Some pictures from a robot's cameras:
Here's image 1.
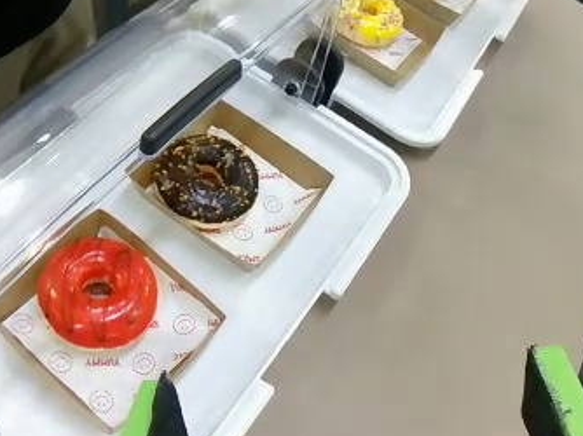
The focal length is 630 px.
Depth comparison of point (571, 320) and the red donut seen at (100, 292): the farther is point (571, 320).
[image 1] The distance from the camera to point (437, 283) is 672 mm.
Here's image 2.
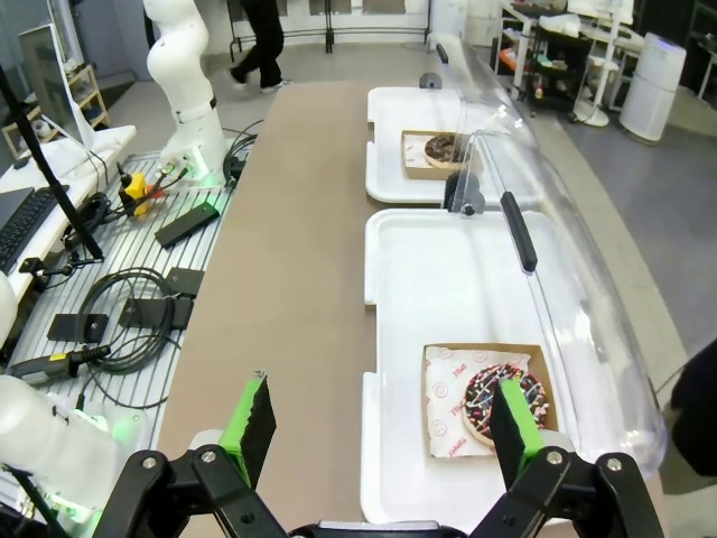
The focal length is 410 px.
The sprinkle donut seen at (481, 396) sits 416 mm from the camera.
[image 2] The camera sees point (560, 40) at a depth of 2535 mm.
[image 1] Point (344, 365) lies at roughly 568 mm from the camera.
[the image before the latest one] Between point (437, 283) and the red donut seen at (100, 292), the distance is 359 mm.
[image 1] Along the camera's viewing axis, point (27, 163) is 544 mm out.
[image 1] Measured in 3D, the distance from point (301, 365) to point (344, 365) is 43 mm.
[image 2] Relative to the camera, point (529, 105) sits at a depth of 2875 mm.
